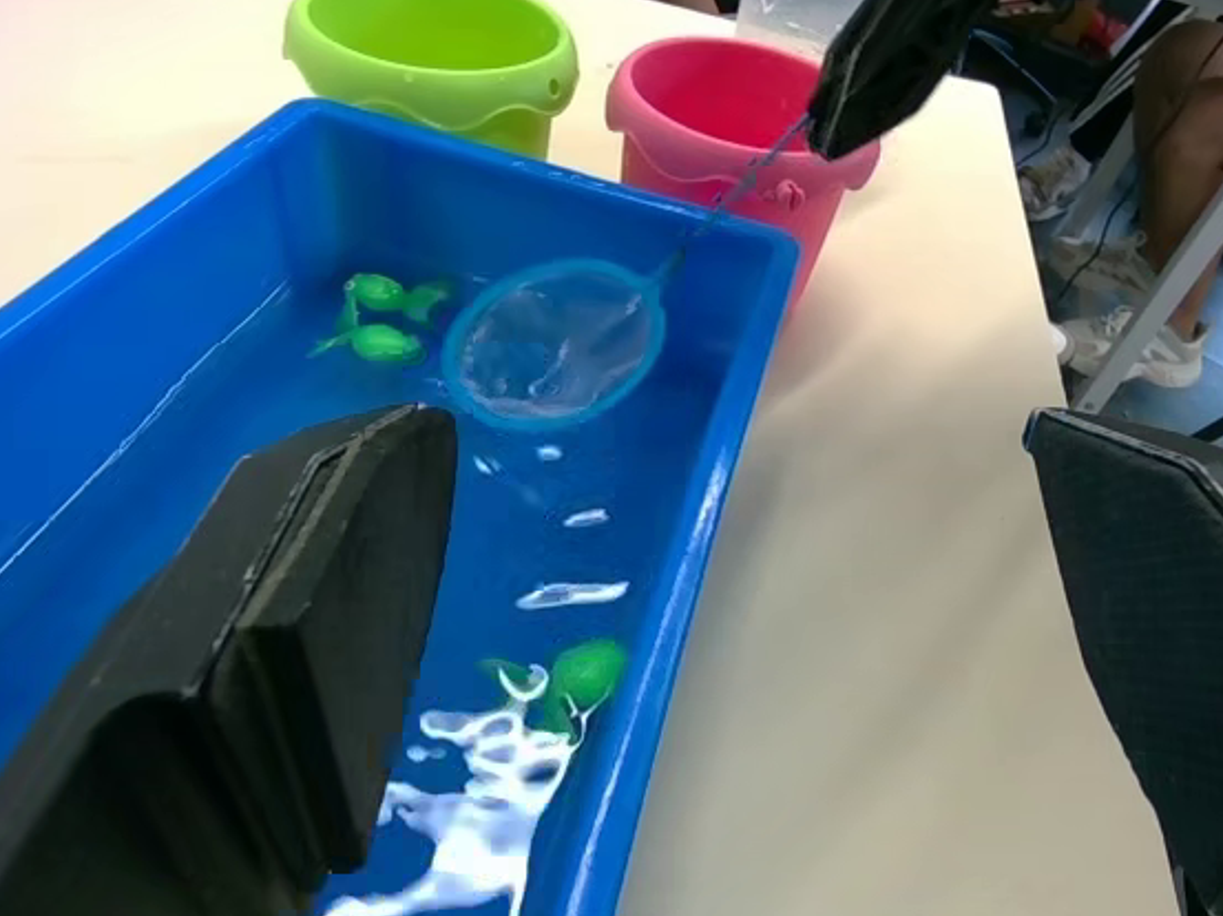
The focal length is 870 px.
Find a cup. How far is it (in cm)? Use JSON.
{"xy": [447, 51], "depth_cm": 39.0}
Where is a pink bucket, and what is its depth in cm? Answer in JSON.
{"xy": [688, 147], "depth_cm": 31.6}
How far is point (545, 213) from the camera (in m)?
0.313
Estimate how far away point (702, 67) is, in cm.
38.8
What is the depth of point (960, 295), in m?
0.450
